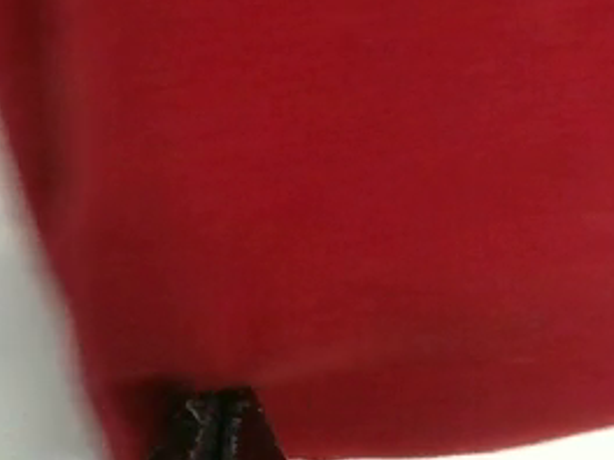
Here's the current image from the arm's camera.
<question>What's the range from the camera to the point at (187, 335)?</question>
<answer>The point at (187, 335) sits about 13 centimeters away.</answer>
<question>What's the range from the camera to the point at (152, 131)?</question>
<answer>The point at (152, 131) sits about 12 centimeters away.</answer>
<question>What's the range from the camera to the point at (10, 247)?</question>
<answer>The point at (10, 247) sits about 13 centimeters away.</answer>
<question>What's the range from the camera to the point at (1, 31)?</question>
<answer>The point at (1, 31) sits about 12 centimeters away.</answer>
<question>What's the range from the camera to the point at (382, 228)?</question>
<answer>The point at (382, 228) sits about 13 centimeters away.</answer>
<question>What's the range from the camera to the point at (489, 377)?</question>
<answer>The point at (489, 377) sits about 15 centimeters away.</answer>
